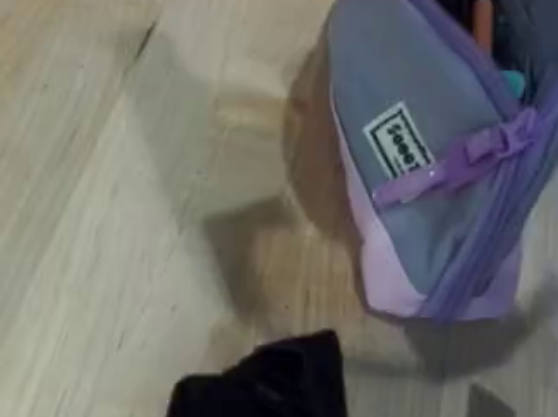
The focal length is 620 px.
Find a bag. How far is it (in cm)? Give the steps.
Position in the image: (452, 145)
Opposite edges: (469, 35), (469, 318)
Size in the image = 318 - 35 = 283 px
True size ≈ 11.4 cm
Distance = focal length * true size / size in the image = 620 * 11.4 / 283 = 25.0 cm
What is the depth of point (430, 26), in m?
0.248
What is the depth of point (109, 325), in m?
0.261
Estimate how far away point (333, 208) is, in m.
0.304
